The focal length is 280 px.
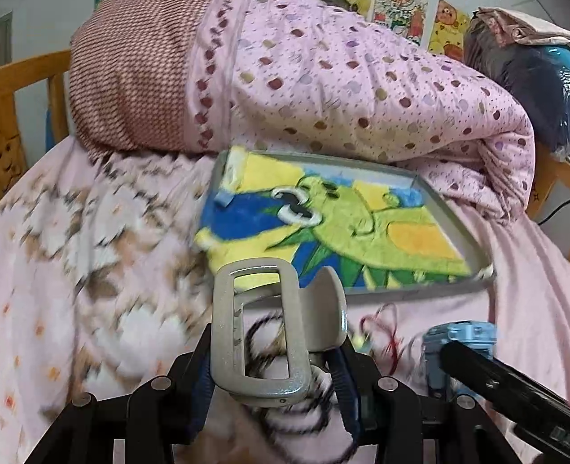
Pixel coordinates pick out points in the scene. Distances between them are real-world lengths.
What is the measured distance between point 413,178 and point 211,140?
0.35 metres

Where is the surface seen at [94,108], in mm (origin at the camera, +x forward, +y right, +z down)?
(322, -288, -201)

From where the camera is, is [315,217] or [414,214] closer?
[315,217]

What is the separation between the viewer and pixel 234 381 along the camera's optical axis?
0.239ft

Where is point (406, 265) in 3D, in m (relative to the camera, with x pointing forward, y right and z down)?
(0.305, 0.145, 0.038)

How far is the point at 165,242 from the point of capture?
24.9 centimetres

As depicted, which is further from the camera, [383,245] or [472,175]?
[472,175]

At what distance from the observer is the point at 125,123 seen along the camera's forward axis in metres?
0.35

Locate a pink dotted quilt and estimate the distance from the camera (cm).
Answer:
[360,91], 34.5 cm

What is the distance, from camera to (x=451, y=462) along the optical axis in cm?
3.9

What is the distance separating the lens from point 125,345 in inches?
6.70

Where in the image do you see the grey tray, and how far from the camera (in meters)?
(441, 208), 0.398 meters

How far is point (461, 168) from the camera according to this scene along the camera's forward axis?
0.46 metres

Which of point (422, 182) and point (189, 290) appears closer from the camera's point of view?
point (189, 290)

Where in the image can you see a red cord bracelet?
(388, 329)

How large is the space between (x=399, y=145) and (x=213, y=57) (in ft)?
1.02

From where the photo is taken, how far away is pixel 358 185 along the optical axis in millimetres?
430

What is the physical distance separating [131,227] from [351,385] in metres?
0.28

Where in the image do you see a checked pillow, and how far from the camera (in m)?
(132, 78), 0.310 m

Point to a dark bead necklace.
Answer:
(297, 425)

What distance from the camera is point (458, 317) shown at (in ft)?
0.83

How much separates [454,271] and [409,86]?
27.5 cm
